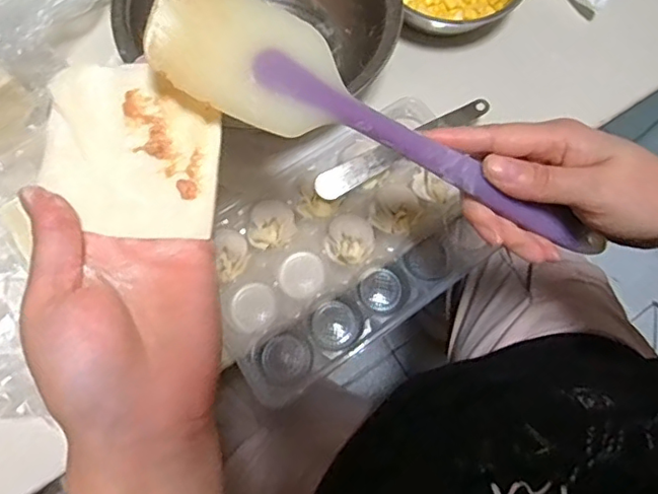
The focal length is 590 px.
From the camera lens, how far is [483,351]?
619 mm

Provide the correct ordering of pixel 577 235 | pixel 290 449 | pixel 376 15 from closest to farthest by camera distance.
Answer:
pixel 577 235 → pixel 376 15 → pixel 290 449

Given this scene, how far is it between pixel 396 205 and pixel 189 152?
0.22m

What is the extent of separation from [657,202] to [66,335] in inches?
10.55

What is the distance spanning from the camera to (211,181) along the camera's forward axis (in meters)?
0.26

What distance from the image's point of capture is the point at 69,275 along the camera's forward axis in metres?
0.23

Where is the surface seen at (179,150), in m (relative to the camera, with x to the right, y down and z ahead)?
(-0.067, -0.045, 0.263)

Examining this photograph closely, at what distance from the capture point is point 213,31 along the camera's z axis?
23.8cm

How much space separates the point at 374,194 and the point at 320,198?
1.64 inches

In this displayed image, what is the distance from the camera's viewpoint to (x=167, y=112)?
0.857ft

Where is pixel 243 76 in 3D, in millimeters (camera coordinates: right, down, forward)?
(-37, -75, 246)

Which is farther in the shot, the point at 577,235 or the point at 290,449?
the point at 290,449

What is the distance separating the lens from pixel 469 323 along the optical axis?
0.66 meters

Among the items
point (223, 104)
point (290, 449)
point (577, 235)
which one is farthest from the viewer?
point (290, 449)

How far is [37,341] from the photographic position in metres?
0.23

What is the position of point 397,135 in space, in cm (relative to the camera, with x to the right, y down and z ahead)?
(3.3, -5.5, 27.9)

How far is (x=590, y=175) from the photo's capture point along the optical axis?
0.943 feet

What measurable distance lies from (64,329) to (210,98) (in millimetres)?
103

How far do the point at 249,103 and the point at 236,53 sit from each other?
2.2 cm

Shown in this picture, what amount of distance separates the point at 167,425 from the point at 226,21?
0.16 meters

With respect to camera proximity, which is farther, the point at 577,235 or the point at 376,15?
the point at 376,15

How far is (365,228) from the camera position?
1.463ft
